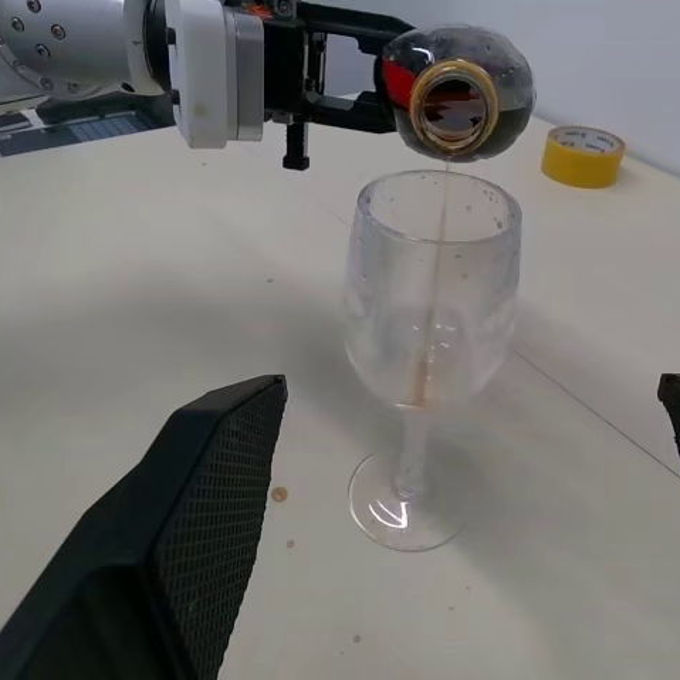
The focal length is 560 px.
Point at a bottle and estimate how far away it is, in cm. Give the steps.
Location: (490, 94)
Edges: (390, 102), (532, 85)
Span in pixels = √((532 - 390)² + (102 - 85)²) = 143 px
True span ≈ 5.5 cm
Distance from the camera = focal length · true span / span in pixels = 560 · 5.5 / 143 = 21.5 cm
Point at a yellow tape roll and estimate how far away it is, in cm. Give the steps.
Location: (582, 158)
Edges: (545, 148), (620, 165)
Span in pixels = √((620 - 545)² + (165 - 148)²) = 77 px
True span ≈ 8.7 cm
Distance from the camera = focal length · true span / span in pixels = 560 · 8.7 / 77 = 63.3 cm
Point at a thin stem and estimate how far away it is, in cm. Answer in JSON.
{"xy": [412, 484], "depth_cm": 30.6}
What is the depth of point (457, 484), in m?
0.313
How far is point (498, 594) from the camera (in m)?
0.267
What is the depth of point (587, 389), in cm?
38.2
